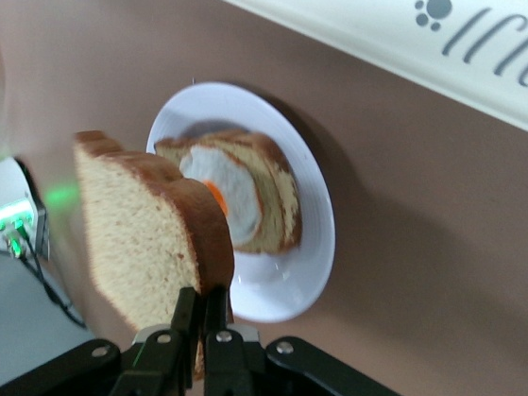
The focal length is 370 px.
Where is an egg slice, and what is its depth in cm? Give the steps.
Pixel: (208, 164)
Edge pixels: (196, 146), (257, 230)
Size in pixels = √((257 - 196)² + (230 - 146)²) = 104 px
Actual size ≈ 8.6 cm
Distance from the camera = focal length · actual size / size in pixels = 370 · 8.6 / 104 = 30.6 cm
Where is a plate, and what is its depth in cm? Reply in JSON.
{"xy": [275, 287], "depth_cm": 32.1}
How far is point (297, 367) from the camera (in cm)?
10.0
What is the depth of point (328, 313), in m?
0.323
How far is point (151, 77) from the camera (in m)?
0.397
